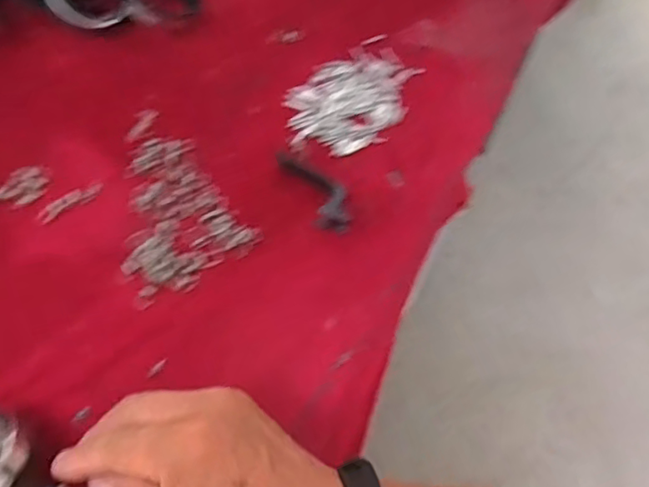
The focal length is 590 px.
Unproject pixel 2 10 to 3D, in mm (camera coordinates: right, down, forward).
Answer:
(-300, -217, 550)

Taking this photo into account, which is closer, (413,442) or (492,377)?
(413,442)

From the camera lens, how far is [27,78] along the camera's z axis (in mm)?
532

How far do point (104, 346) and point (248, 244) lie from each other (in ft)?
0.41

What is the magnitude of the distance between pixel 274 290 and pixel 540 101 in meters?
1.18

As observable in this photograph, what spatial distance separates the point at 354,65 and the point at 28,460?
1.349 ft

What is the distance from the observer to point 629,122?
1414 millimetres

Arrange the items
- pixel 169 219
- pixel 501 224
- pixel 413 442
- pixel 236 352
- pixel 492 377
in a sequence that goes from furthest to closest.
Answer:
pixel 501 224, pixel 492 377, pixel 413 442, pixel 169 219, pixel 236 352

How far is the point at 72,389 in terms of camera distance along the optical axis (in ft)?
1.28

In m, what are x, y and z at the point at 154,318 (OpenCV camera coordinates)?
(-0.120, 0.053, 0.420)

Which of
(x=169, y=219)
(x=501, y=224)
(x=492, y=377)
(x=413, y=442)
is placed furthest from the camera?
(x=501, y=224)

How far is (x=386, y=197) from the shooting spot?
476 mm

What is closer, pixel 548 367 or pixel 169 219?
pixel 169 219

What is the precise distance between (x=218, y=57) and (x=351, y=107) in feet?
0.45

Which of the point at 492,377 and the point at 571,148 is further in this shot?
the point at 571,148

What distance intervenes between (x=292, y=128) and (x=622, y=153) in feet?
3.69

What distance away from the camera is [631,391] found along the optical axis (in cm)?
116.8

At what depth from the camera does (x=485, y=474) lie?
105.7 cm

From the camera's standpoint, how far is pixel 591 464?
1.10 m

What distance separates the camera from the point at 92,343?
0.41m

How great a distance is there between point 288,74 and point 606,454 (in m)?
0.97

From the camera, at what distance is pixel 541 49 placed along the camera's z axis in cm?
145.1

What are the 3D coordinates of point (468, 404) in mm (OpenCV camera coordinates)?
(272, 303, 1117)
